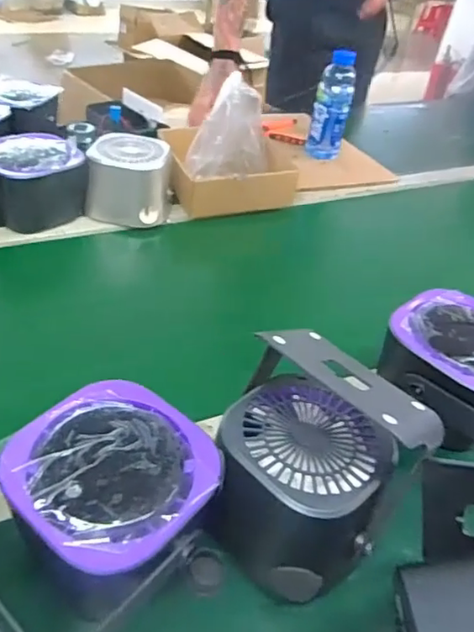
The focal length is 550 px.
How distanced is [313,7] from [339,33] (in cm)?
9.8

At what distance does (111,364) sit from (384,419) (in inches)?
33.38

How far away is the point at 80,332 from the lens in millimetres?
1096

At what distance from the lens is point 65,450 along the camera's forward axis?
0.407 meters

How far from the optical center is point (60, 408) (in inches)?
17.45

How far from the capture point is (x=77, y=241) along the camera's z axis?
1020mm

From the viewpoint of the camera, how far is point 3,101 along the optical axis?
0.909 metres

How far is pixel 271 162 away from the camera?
3.223 ft

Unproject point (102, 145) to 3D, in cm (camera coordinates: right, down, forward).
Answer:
(-21.6, -27.0, 83.8)

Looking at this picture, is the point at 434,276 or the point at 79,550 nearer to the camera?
the point at 79,550

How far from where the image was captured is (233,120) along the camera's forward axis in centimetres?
85.1

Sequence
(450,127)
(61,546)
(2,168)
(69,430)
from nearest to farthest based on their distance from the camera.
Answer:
(61,546) → (69,430) → (2,168) → (450,127)

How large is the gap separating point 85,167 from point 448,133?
1160 millimetres

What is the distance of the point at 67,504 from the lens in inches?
14.82

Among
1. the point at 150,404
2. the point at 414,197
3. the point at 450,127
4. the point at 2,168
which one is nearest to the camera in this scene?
the point at 150,404

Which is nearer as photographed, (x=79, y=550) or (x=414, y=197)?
(x=79, y=550)

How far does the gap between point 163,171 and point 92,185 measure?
4.48 inches

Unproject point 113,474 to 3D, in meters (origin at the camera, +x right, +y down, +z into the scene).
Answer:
(-0.091, 0.114, 0.398)

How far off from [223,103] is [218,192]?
0.481ft

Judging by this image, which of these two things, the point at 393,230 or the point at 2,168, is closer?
the point at 2,168

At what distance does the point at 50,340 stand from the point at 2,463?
2.316ft

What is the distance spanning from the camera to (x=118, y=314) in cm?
113.2

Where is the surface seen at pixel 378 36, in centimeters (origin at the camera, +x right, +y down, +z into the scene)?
(38.7, -78.0, 152.5)
